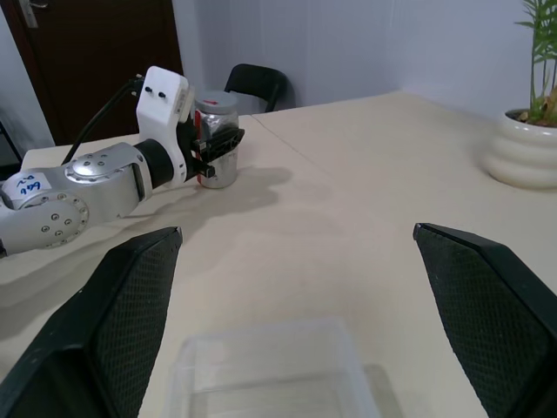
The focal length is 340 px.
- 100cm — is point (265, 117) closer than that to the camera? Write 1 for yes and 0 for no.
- 1
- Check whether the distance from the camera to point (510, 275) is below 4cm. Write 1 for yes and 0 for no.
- 0
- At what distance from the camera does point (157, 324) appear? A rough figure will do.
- 8cm.
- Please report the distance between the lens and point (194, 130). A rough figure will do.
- 35cm.
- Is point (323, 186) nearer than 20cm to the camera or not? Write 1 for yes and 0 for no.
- 0
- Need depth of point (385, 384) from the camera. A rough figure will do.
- 21cm.
